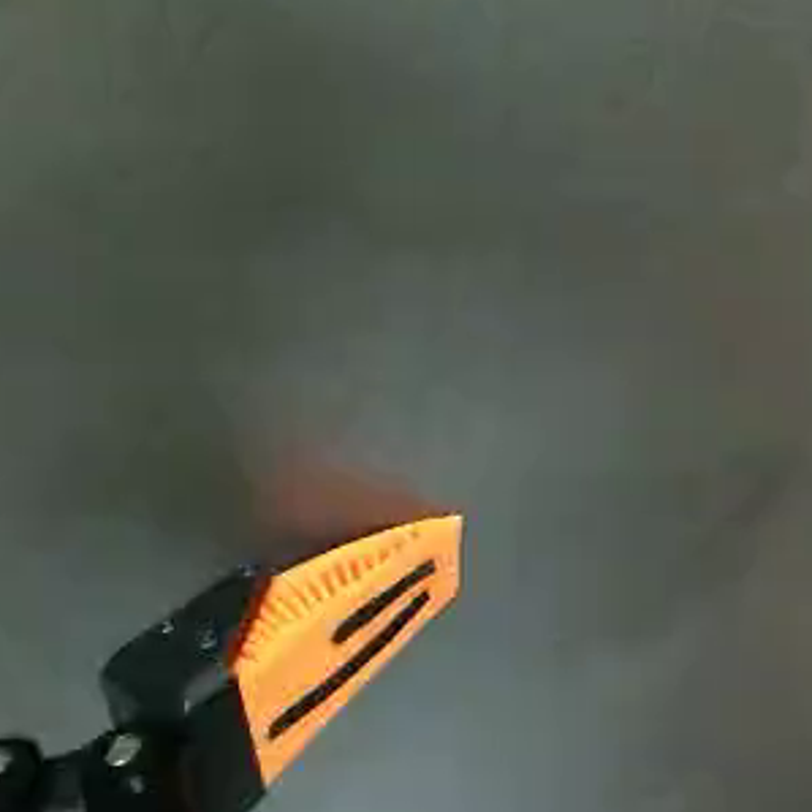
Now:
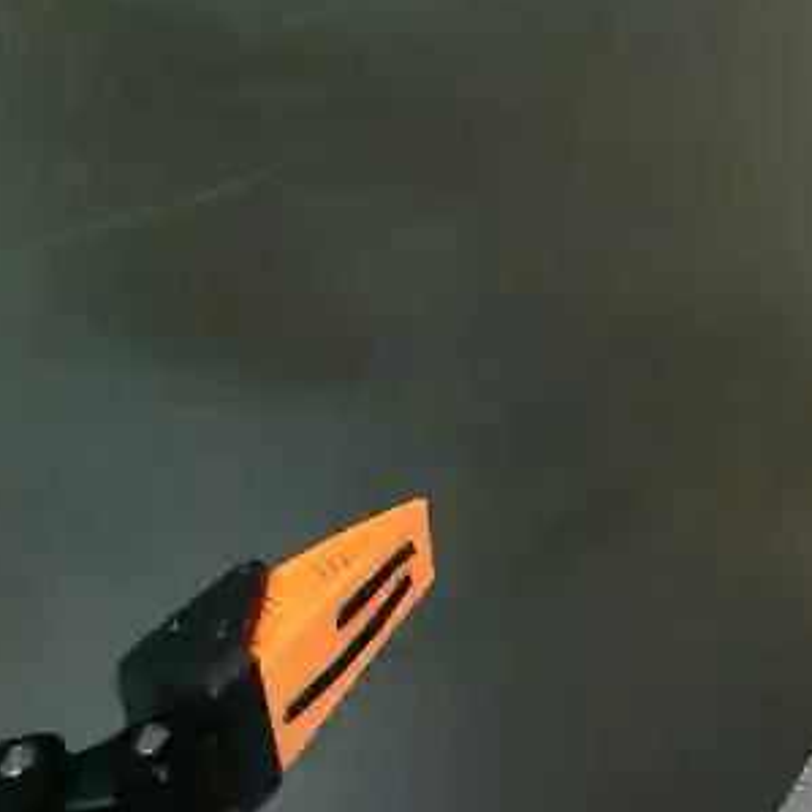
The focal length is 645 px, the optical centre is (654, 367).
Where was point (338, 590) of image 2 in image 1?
moved
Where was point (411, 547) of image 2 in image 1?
moved
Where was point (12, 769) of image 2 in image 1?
on the gripper
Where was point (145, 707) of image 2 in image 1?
on the gripper
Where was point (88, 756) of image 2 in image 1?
on the gripper
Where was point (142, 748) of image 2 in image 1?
on the gripper
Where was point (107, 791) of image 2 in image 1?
on the gripper
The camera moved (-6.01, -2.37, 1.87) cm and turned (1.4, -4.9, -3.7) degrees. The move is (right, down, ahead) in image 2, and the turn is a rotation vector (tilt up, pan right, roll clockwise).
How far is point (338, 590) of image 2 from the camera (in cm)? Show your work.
Match in image 1: it moved, so can't triangulate
Depth ≈ 14.1 cm
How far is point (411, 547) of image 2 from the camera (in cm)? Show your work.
Match in image 1: it moved, so can't triangulate
Depth ≈ 17.2 cm
